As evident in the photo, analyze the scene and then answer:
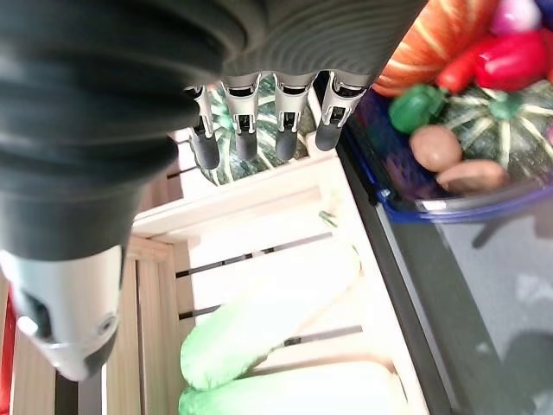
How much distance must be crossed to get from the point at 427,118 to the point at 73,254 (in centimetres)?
58.6

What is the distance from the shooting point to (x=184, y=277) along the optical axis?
539mm

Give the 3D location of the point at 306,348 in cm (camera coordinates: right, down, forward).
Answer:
(7.3, 21.3, 45.9)

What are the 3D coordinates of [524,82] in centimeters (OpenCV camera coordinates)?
(40.0, -21.1, 41.8)

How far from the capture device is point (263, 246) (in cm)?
52.3

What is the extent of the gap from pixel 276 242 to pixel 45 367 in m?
0.374

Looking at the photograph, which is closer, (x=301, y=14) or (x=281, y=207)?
(x=301, y=14)

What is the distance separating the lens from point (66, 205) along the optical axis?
0.197 ft

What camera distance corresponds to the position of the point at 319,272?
0.488 meters

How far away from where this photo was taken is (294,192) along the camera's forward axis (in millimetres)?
459

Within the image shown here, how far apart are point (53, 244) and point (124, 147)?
2.8 cm

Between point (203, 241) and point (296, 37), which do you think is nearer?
point (296, 37)

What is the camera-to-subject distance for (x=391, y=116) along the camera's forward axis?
52.7cm

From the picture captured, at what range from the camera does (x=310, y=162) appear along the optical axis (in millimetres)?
390

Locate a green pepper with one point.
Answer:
(415, 105)

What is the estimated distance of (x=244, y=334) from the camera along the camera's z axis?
48.0cm

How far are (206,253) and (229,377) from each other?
21.8 centimetres
